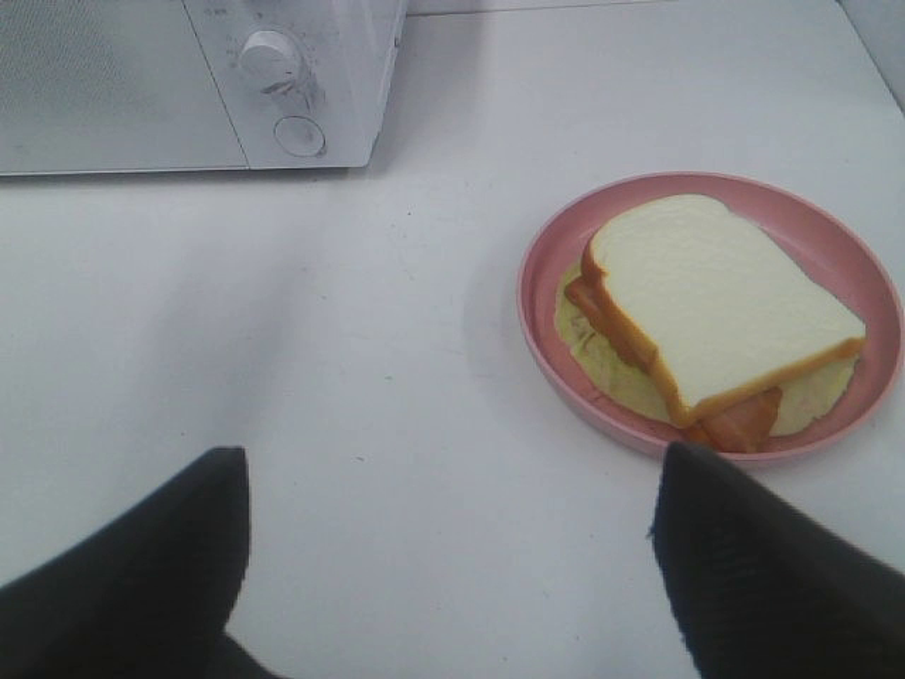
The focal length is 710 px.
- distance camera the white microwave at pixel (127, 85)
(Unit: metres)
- 0.486 m
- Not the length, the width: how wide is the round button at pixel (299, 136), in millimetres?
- 36 mm
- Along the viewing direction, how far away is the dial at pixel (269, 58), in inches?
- 17.5 in
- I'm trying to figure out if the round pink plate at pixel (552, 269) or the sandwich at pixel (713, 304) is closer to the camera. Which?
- the sandwich
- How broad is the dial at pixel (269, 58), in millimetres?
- 39 mm
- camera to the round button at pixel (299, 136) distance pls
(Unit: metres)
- 0.510 m
